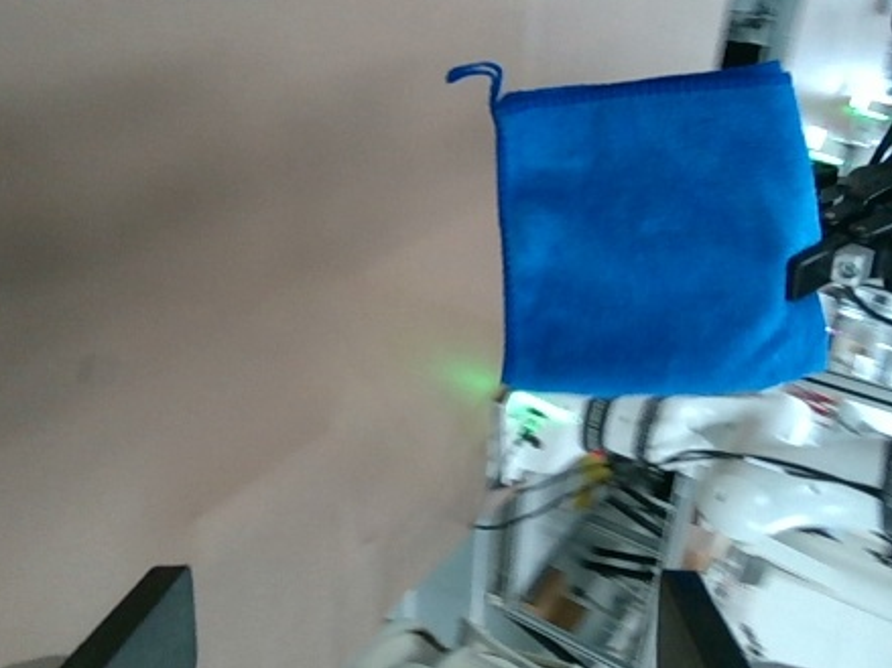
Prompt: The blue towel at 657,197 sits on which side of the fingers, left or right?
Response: right

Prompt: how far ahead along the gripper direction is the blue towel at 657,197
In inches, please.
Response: 9.2

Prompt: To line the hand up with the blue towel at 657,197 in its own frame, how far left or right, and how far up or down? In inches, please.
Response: right 3.9, up 4.0

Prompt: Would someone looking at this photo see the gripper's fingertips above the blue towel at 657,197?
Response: no

